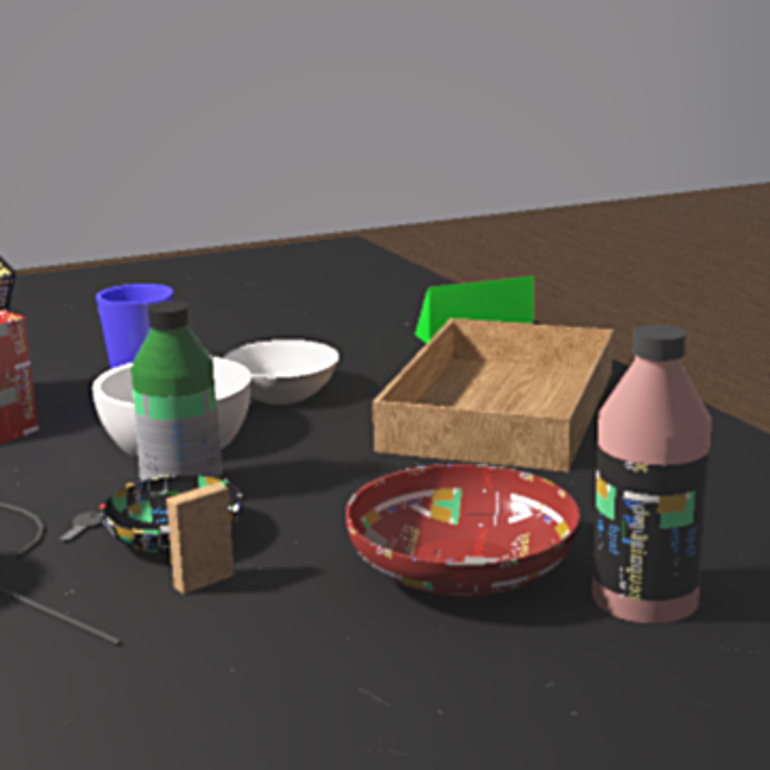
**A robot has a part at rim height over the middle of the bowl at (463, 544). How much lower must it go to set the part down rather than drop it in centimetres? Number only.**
4

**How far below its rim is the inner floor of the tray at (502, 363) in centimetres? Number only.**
4

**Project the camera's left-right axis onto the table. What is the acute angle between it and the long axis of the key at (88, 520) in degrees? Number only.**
71

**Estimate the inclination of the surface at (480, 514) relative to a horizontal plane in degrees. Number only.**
37

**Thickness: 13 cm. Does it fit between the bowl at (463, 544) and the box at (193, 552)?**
nope

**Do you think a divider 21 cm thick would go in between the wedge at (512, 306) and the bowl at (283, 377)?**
nope

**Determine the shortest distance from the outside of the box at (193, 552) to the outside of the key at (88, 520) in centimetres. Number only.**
11

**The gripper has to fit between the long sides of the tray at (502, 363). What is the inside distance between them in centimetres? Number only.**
15

